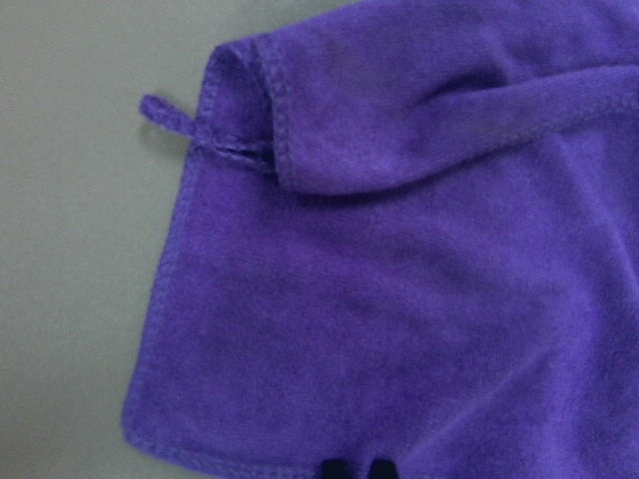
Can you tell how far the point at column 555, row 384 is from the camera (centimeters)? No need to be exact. Around 17 centimeters
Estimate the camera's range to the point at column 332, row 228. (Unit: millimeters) Around 152 millimeters
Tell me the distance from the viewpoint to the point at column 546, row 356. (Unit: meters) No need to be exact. Around 0.17 meters
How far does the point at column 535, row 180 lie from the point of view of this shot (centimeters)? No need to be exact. Around 17 centimeters
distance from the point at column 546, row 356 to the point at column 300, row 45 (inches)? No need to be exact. Around 5 inches
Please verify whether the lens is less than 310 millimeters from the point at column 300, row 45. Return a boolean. True
